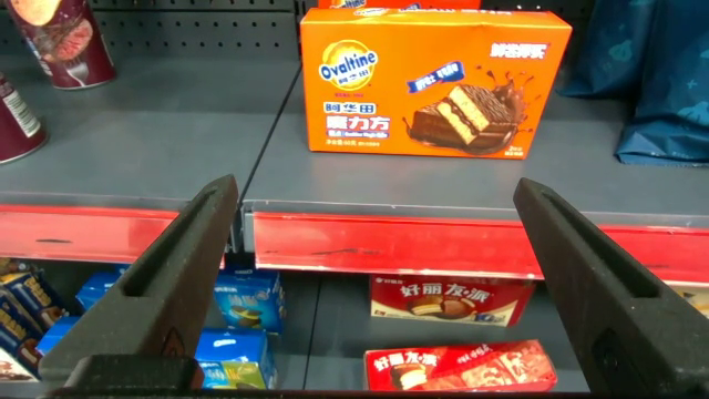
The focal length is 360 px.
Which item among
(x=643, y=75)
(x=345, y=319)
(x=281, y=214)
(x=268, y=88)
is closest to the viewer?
(x=281, y=214)

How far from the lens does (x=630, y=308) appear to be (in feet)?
0.24

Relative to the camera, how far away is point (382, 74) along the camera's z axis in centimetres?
26.7

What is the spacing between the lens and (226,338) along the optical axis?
19.16 inches

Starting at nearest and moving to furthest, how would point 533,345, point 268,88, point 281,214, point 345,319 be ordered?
point 281,214, point 268,88, point 533,345, point 345,319

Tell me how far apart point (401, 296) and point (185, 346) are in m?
0.57

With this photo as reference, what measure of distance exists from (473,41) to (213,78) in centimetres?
31.5

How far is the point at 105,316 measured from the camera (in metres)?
0.07

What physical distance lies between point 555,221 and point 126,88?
0.46 m

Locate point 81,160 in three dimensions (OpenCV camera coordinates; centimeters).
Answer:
(-22.4, -3.3, 29.7)

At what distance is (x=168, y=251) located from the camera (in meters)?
0.09

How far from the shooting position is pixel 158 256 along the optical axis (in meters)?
0.09

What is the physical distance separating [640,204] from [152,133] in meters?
0.40

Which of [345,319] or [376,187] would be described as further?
[345,319]

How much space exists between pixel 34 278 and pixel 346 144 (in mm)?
587

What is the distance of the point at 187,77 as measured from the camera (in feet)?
1.44

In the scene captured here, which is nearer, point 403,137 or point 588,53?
point 403,137

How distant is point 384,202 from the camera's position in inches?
10.04

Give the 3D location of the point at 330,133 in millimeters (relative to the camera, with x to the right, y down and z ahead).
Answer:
(-18, -54, 294)

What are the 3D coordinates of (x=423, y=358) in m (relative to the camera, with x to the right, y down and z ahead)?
(0.096, 0.215, 0.490)

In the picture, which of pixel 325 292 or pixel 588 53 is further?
pixel 325 292

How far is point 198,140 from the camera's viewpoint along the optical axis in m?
0.32

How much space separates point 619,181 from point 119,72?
0.55 metres
